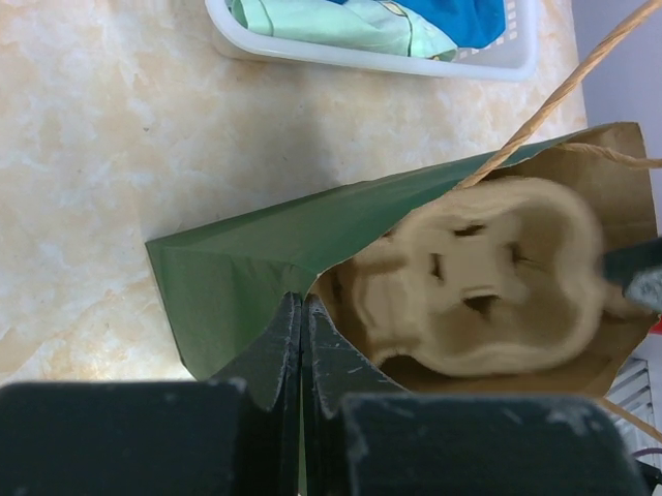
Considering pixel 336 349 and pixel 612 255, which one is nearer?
pixel 336 349

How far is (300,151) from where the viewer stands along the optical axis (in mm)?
442

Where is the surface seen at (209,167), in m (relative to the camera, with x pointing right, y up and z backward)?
(-0.109, 0.072, -0.394)

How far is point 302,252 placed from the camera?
15.5 centimetres

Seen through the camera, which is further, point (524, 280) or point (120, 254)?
point (120, 254)

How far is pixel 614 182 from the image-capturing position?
25.4 centimetres

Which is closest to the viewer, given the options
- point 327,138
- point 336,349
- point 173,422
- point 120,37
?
point 173,422

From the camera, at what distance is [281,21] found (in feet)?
1.03

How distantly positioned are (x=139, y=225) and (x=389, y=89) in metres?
0.31

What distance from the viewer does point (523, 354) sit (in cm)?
24.8

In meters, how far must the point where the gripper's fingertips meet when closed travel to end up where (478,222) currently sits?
0.14

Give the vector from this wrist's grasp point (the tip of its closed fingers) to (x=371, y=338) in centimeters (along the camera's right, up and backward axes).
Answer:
(3.2, -3.2, -10.6)

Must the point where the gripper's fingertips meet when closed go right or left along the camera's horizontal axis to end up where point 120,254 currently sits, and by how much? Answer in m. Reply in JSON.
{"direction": "left", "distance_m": 0.162}

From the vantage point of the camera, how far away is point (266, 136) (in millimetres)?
423

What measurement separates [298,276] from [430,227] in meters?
0.12

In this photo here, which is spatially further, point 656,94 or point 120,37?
point 656,94

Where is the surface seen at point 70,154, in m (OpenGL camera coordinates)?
(-0.204, 0.073, -0.335)

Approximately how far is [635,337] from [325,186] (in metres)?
0.29

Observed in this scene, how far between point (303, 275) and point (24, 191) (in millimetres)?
288

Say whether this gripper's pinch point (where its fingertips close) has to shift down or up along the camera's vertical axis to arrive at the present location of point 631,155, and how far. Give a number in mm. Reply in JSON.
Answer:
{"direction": "up", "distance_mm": 70}

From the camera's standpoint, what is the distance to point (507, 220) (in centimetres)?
24.9

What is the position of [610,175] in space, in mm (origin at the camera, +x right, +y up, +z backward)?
(153, 40, -254)

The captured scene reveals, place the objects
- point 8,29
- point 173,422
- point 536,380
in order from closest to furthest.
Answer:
point 173,422
point 536,380
point 8,29

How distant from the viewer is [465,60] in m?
0.49

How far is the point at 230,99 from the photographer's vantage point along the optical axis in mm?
406

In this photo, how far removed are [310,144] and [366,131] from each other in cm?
7.2

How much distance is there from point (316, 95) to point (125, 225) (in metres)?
0.23
